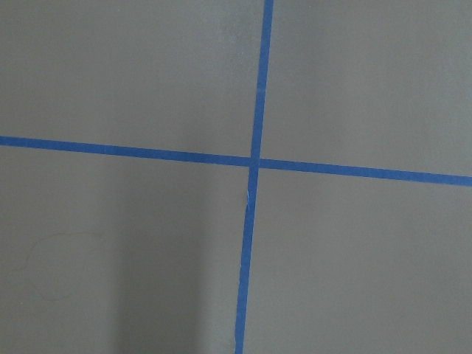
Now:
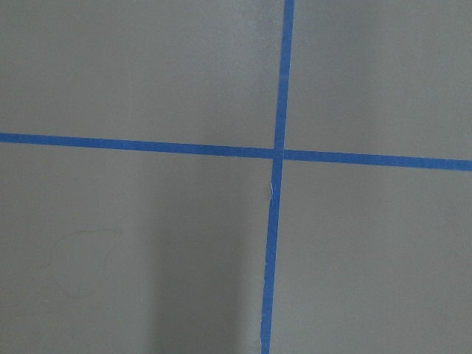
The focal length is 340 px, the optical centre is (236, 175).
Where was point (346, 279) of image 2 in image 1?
[314, 280]
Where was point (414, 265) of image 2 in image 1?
[375, 266]
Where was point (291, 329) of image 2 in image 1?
[264, 327]
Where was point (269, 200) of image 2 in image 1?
[245, 206]
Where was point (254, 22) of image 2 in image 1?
[234, 38]
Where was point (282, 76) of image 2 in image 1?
[259, 90]
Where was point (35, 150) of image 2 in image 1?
[12, 152]
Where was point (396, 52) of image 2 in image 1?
[362, 73]
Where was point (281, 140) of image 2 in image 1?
[257, 149]
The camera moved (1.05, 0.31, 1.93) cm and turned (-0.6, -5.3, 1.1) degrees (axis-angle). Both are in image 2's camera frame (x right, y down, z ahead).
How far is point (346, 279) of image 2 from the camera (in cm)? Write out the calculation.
Same point in image 1: (314, 280)
Lens distortion: small
Corrected for the turn = (314, 280) rotated by (0.6, 5.3, -1.1) degrees = (350, 277)
Shift in x = 350 - 346 = 4 px, too small to triangulate
Estimated depth: about 33.3 cm
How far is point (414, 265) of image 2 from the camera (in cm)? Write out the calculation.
Same point in image 1: (375, 266)
Lens distortion: small
Corrected for the turn = (375, 266) rotated by (0.6, 5.3, -1.1) degrees = (415, 263)
Shift in y = 263 - 265 = -2 px, too small to triangulate
Estimated depth: about 32.8 cm
